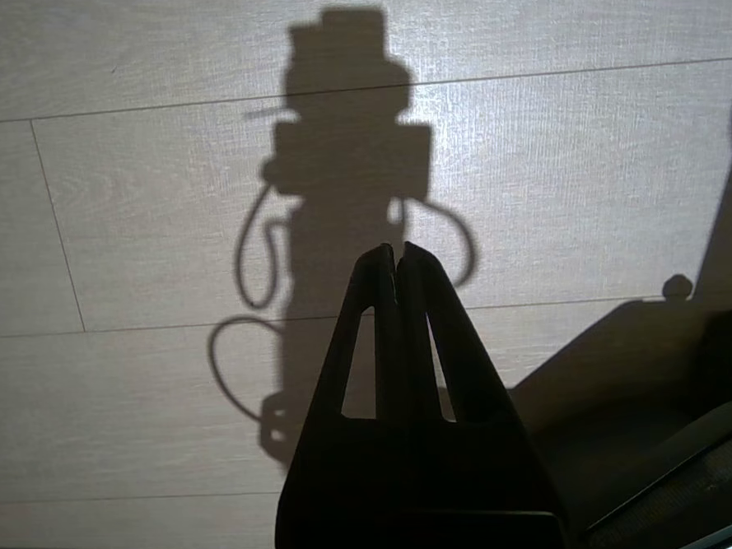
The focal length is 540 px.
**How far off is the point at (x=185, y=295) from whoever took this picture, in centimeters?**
49.2 cm.

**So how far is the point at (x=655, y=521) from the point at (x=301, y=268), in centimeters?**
32.0 cm.

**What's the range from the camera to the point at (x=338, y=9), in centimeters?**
42.1 cm.

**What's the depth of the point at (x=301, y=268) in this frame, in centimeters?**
48.4 cm.

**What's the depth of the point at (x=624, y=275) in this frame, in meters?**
0.487 m.

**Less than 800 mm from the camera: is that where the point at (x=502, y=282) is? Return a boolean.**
True

